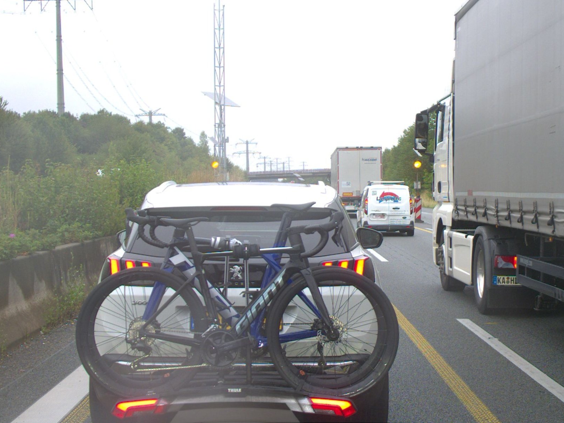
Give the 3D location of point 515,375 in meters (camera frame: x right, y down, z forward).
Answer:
(1.93, 1.34, 9.92)

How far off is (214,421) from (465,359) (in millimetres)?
5370

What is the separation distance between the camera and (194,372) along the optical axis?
20.2 feet

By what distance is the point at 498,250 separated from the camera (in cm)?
1408

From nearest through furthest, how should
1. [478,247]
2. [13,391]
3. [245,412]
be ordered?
[245,412]
[13,391]
[478,247]

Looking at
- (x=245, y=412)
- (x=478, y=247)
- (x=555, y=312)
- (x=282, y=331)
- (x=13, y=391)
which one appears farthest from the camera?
(x=478, y=247)

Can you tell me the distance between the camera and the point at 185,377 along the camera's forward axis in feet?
20.0

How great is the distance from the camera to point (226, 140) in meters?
60.1

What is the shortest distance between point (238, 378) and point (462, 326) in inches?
296

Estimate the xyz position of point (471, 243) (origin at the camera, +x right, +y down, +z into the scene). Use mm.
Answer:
(2553, 431, 16272)

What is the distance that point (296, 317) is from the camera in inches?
266

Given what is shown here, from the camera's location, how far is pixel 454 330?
1315 centimetres

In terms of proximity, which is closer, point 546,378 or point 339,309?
point 339,309

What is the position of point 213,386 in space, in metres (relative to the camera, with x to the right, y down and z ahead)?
(-0.35, 0.88, 6.11)

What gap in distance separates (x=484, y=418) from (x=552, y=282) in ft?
14.3

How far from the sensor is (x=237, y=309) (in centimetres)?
675

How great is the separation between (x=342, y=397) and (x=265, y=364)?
0.51m

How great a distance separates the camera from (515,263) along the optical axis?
1389 centimetres

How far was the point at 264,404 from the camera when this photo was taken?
6.06m

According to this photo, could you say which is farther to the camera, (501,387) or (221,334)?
(501,387)

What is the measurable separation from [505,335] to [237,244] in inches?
272

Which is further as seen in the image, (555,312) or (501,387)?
(555,312)

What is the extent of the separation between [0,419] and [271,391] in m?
2.87
